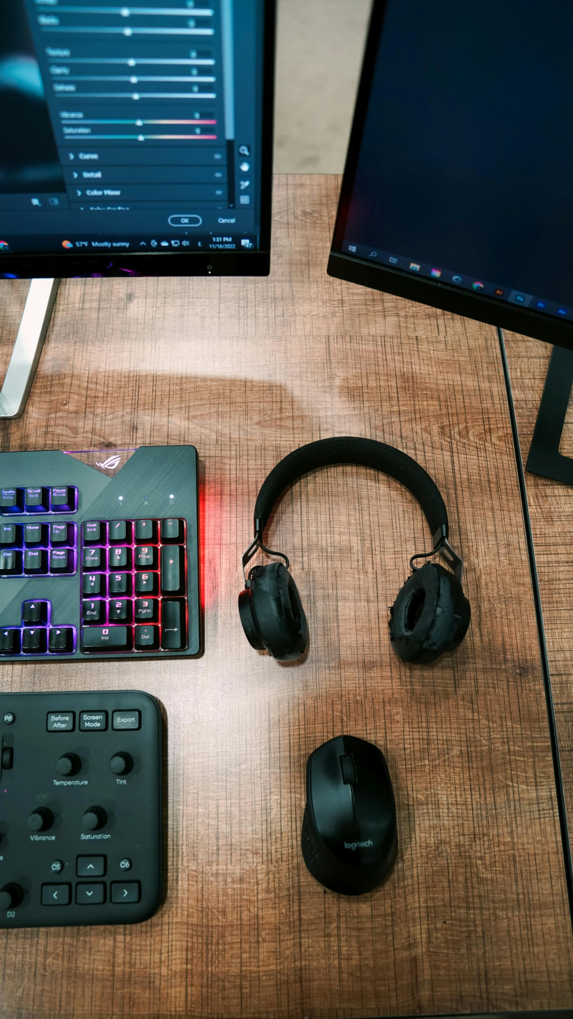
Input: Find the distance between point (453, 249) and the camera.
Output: About 55.5 cm
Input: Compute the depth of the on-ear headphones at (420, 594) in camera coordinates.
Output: About 55.9 cm
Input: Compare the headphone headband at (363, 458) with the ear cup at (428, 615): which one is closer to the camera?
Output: The ear cup
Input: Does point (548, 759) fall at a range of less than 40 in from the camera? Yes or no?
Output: Yes
